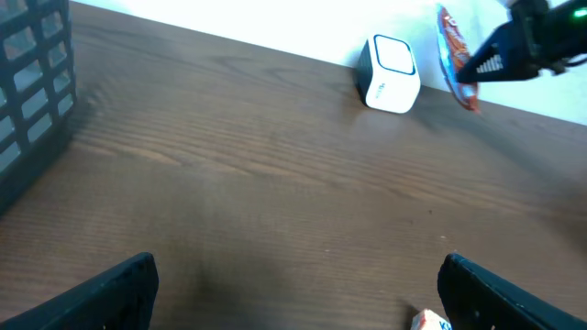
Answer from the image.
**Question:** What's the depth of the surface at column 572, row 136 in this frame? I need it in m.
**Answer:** Estimated at 0.672 m.

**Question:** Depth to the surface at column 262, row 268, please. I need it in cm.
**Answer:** Its depth is about 24.9 cm.

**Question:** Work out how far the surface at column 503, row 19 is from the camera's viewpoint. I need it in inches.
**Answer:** About 22.0 in from the camera.

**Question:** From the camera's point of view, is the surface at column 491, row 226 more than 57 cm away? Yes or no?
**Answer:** no

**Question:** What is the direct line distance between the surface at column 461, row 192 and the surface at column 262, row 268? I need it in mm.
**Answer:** My estimate is 301 mm.

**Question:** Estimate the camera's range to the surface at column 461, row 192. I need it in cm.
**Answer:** The camera is 40.3 cm from the surface at column 461, row 192.

